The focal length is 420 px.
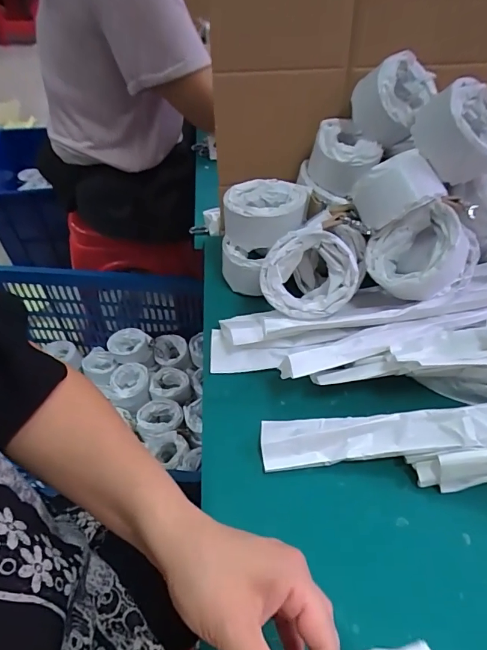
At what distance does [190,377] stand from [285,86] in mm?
714

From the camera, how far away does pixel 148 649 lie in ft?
1.203

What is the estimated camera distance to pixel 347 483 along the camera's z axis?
1.260 ft

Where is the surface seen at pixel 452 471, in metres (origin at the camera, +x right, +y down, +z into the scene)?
(0.183, 0.128, 0.366)

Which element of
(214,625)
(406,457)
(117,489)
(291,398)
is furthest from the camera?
(291,398)

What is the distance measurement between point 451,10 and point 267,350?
1.693 ft

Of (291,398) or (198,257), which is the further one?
(198,257)

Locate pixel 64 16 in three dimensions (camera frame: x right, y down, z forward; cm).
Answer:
(-32.1, -55.3, 76.2)

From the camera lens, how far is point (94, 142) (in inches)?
32.98

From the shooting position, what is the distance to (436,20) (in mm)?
573

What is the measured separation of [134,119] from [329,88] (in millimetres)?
385

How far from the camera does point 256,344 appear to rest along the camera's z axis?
18.27 inches

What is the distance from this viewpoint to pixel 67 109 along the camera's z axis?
2.708ft

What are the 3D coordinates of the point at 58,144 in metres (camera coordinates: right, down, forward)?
(-0.381, -0.371, 0.869)

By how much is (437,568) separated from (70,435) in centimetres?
31.4

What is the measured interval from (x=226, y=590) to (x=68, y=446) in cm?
14.5

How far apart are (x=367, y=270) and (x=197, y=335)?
27.04 inches

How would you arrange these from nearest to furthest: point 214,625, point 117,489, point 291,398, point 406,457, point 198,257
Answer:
1. point 214,625
2. point 117,489
3. point 406,457
4. point 291,398
5. point 198,257

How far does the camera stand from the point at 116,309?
1.113 metres

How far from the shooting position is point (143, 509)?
10.10 inches

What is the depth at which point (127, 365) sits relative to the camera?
3.564 feet

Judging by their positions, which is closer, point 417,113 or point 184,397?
point 417,113
